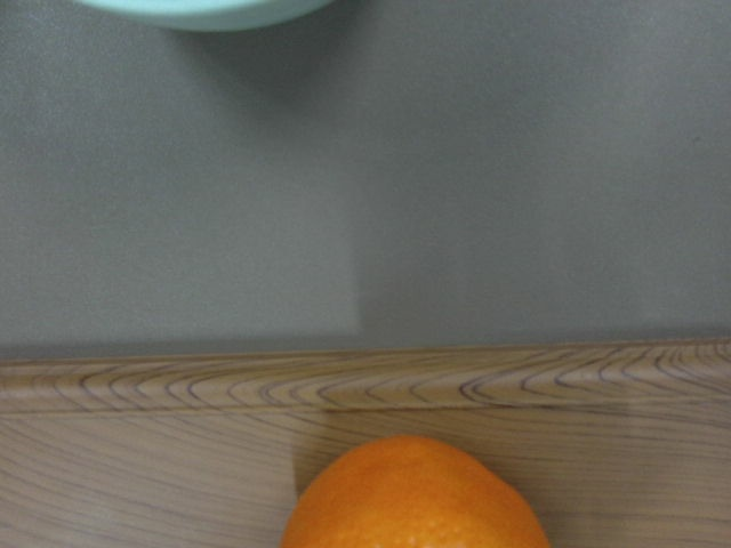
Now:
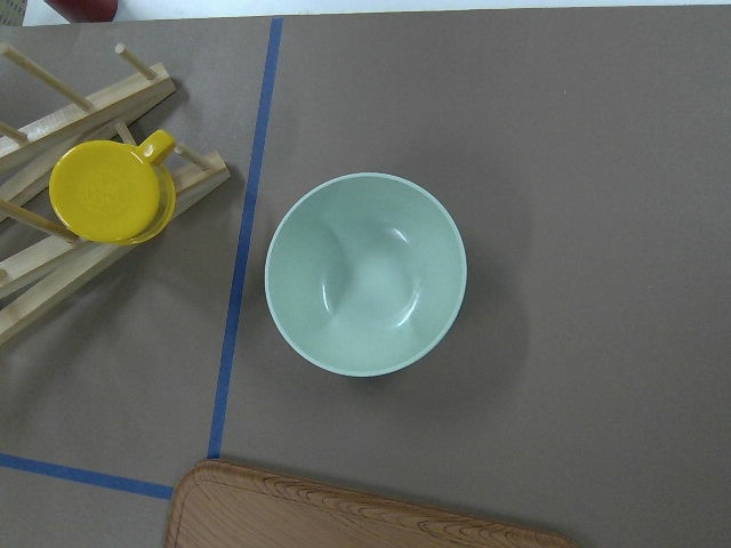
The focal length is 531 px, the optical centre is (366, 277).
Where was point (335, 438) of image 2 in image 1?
[228, 253]
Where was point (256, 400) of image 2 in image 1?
[19, 209]
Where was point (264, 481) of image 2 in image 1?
[80, 383]
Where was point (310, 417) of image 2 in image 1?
[157, 218]
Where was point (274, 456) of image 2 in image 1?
[97, 324]
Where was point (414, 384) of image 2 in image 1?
[386, 85]
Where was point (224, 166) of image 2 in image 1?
out of view
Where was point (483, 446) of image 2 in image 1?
[569, 192]
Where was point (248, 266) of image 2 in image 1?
out of view
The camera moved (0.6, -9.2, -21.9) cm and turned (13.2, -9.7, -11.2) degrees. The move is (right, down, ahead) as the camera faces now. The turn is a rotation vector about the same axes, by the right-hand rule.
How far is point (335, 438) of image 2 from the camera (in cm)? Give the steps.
In image 1: (228, 253)
Lens distortion: small
Without the rotation = (228, 253) rotated by (-13.2, 9.7, 11.2) degrees = (315, 357)
Shift in y = 357 - 438 = -81 px
Pixels from centre = 357 - 277 = 80 px
Depth = (focal length · move down - pixels from centre · move ahead) / shift = (531 · (-9.2) - 80 · (-21.9)) / (-81) = (-4885.2 - (-1752)) / (-81) = -3133.2 / (-81) = 38.7 cm
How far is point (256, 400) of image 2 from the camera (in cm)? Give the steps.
In image 1: (19, 209)
Lens distortion: small
Without the rotation = (19, 209) rotated by (-13.2, 9.7, 11.2) degrees = (145, 281)
Shift in y = 281 - 400 = -119 px
Pixels from centre = 281 - 277 = 4 px
Depth = (focal length · move down - pixels from centre · move ahead) / shift = (531 · (-9.2) - 4 · (-21.9)) / (-119) = (-4885.2 - (-87.6)) / (-119) = -4797.6 / (-119) = 40.3 cm
